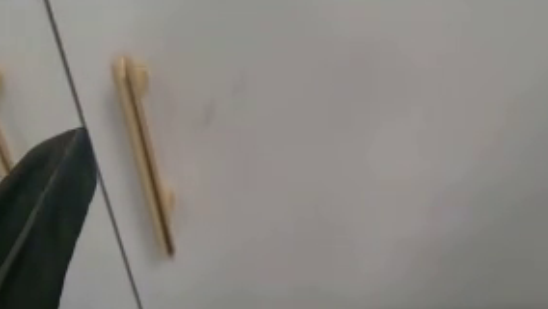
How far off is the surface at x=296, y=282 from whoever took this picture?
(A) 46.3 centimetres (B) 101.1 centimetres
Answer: (A) 46.3 centimetres
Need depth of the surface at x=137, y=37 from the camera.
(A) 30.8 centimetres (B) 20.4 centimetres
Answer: (A) 30.8 centimetres
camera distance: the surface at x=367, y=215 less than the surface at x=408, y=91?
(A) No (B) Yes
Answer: (A) No
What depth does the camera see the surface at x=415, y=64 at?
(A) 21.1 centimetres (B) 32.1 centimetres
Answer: (B) 32.1 centimetres
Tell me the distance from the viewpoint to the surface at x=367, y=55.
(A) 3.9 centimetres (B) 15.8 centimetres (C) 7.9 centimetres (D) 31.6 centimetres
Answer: (D) 31.6 centimetres
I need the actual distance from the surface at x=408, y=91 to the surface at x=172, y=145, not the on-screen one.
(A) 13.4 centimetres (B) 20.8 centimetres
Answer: (A) 13.4 centimetres
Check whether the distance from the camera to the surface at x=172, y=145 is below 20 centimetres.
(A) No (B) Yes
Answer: (A) No
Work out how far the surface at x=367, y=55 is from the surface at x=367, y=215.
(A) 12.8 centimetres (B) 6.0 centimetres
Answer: (A) 12.8 centimetres
